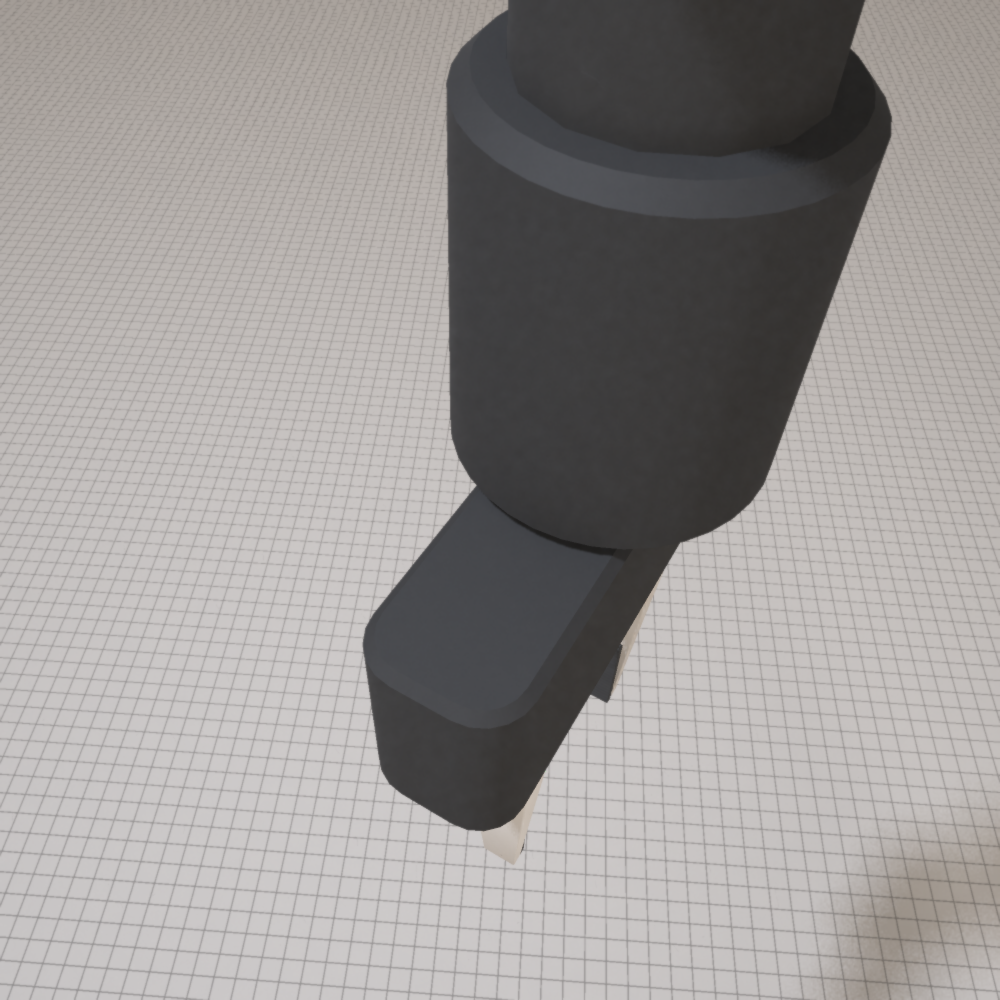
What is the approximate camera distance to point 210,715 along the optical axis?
1.35m

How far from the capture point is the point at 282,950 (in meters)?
1.15

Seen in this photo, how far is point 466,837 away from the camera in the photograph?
4.088 ft

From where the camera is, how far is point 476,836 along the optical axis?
124.7cm

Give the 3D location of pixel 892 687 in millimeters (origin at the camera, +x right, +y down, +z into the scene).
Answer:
(560, 268, 1406)

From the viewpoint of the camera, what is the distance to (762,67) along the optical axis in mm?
107

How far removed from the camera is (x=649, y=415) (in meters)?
0.14

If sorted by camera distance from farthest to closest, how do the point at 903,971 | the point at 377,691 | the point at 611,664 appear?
1. the point at 903,971
2. the point at 611,664
3. the point at 377,691

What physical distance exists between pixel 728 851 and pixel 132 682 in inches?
33.08

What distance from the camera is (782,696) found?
1392 mm

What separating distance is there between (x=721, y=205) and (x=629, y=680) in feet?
4.38

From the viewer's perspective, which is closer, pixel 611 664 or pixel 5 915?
pixel 611 664

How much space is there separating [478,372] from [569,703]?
0.06m

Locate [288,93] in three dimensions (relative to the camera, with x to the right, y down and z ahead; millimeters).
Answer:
(-556, -1068, 2586)

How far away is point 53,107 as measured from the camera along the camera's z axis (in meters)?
2.51

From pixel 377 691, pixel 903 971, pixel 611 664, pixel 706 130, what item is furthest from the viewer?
pixel 903 971

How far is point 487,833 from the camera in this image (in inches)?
10.15

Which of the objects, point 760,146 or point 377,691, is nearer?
point 760,146

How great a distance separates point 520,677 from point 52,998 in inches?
47.84

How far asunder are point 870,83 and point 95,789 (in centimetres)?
135.8

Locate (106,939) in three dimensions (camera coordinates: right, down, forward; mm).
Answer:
(-462, 516, 1155)

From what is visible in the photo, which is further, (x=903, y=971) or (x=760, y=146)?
(x=903, y=971)

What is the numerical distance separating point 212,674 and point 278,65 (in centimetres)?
194.5
